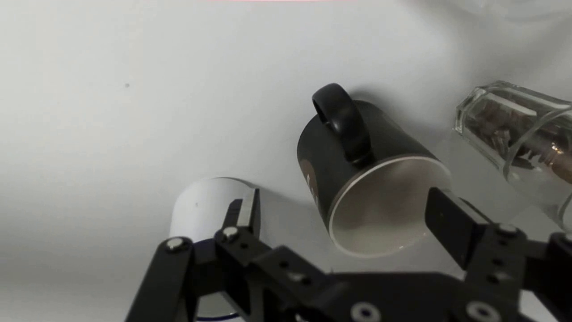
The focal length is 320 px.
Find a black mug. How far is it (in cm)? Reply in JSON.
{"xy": [353, 174], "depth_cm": 19.3}
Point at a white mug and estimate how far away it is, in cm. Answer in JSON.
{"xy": [201, 210], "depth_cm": 24.7}
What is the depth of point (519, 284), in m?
0.084
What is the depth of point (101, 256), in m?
0.295
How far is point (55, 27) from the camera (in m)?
0.195
